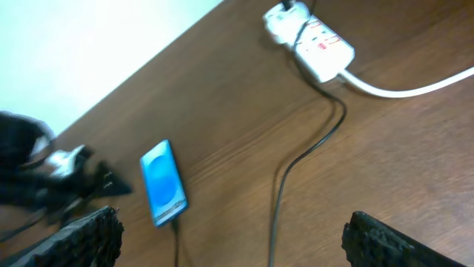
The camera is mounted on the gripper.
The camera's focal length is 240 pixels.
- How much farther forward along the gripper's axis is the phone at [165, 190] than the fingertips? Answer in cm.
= 27.6
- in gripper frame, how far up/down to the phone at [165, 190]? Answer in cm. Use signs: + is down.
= 20.1
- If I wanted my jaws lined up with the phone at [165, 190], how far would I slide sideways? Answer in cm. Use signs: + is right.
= -12.6
